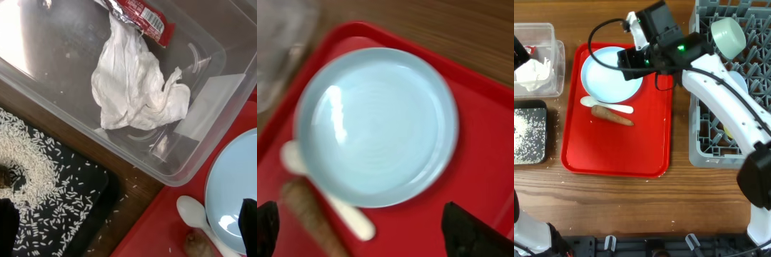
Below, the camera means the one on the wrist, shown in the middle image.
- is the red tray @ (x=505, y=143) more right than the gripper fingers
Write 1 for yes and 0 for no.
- 1
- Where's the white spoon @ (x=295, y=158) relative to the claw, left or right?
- Left, I think.
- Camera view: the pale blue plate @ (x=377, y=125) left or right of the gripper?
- Confirmed: right.
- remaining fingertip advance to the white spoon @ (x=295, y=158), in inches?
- It's 7.1 in.
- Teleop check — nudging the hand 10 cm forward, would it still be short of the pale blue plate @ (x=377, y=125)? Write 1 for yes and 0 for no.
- 1
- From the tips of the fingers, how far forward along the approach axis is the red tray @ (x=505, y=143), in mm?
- It's 147 mm.
